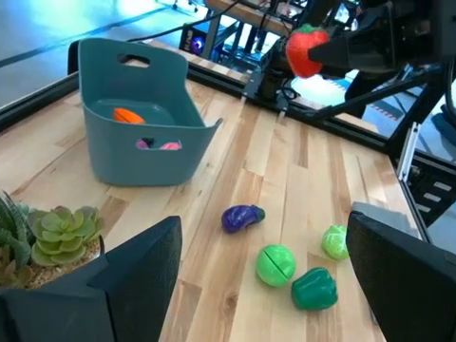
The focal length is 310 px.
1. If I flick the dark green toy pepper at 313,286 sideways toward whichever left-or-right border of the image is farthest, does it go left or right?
Left.
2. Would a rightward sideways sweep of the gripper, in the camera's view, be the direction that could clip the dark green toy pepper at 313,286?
Yes.
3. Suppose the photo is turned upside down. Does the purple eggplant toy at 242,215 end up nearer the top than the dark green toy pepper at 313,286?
No.
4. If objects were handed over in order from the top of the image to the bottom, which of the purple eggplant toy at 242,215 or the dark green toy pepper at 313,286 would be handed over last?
The dark green toy pepper.
